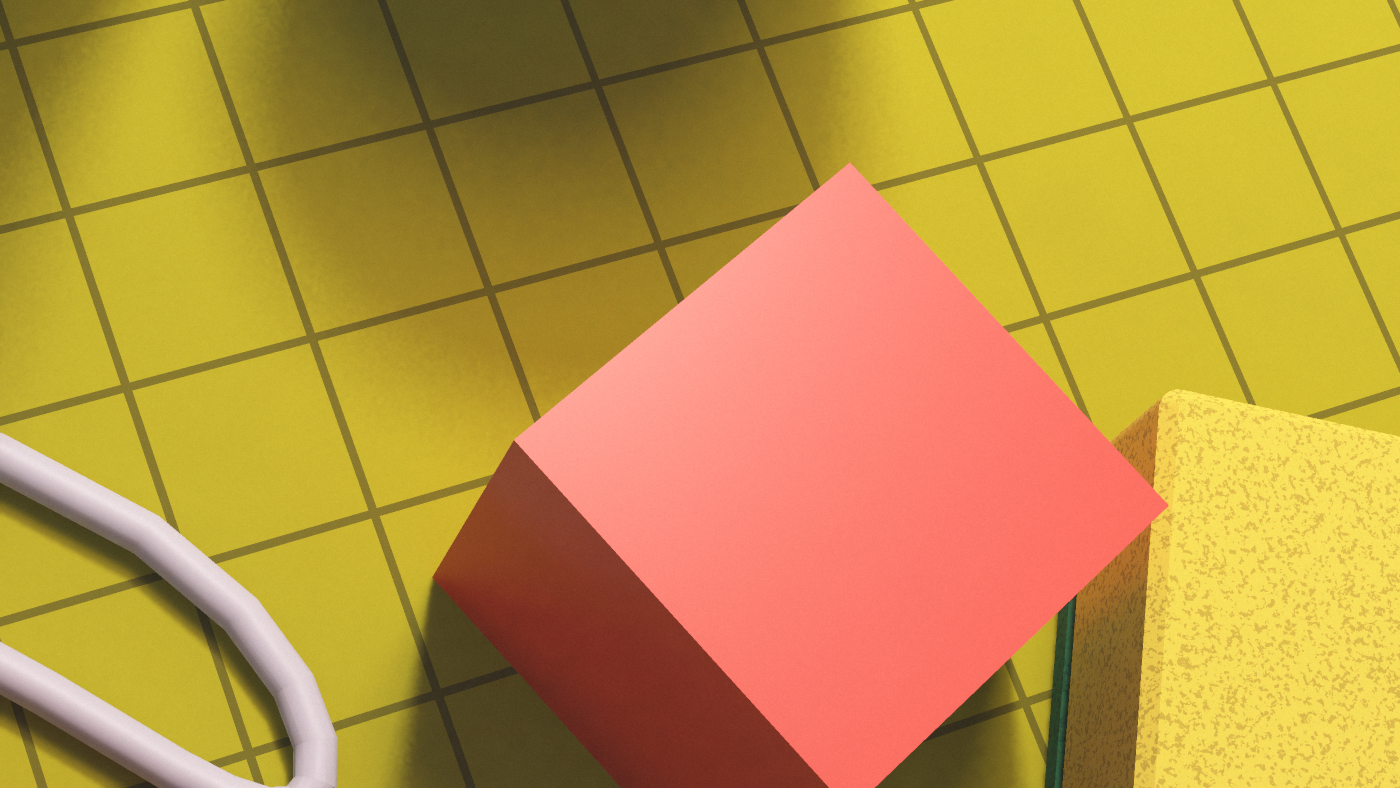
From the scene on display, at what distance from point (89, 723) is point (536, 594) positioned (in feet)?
0.191

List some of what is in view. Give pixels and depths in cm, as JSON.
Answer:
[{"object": "cube", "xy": [793, 516], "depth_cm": 34.2}]

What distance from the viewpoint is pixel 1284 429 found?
387mm

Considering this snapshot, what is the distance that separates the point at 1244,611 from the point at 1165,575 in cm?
1.1

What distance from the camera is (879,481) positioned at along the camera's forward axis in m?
0.346

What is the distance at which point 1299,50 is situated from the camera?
45.2cm

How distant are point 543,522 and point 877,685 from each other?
1.73 inches

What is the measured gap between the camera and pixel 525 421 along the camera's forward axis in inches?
15.72

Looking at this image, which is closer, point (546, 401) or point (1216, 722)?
point (1216, 722)

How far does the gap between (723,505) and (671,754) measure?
0.040 meters

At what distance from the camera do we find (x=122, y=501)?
376 millimetres

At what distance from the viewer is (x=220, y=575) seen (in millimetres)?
376

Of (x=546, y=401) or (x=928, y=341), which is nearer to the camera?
(x=928, y=341)

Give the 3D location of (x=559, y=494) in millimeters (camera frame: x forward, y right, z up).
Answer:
(337, -16, -12)

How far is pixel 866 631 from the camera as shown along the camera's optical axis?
0.340 metres

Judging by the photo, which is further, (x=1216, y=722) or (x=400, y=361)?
(x=400, y=361)

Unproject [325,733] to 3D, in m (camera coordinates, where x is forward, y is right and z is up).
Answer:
(0.372, -0.048, -0.043)

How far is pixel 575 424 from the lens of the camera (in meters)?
0.339
